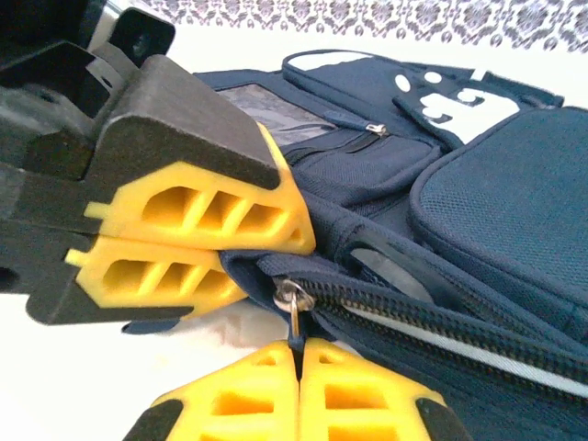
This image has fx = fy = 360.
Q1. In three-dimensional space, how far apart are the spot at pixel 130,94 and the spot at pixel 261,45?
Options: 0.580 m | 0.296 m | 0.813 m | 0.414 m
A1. 0.580 m

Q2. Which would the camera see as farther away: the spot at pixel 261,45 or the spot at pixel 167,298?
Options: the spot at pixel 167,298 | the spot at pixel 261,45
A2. the spot at pixel 261,45

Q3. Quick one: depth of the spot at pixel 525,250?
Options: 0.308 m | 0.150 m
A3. 0.150 m

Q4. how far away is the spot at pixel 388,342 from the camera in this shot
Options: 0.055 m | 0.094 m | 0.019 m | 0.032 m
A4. 0.094 m

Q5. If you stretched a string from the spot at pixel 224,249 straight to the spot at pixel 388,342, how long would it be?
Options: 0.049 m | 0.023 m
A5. 0.049 m

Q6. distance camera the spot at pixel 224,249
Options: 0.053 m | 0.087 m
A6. 0.087 m

